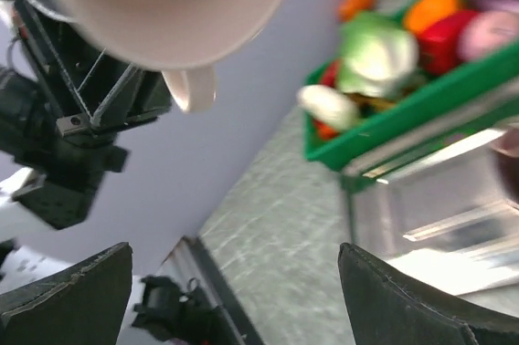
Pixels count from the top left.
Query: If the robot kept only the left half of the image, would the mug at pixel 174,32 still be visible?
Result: yes
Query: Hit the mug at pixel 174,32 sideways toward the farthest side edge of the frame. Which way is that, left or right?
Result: right
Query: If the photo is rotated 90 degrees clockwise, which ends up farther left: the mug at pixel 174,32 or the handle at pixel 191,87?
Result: the handle
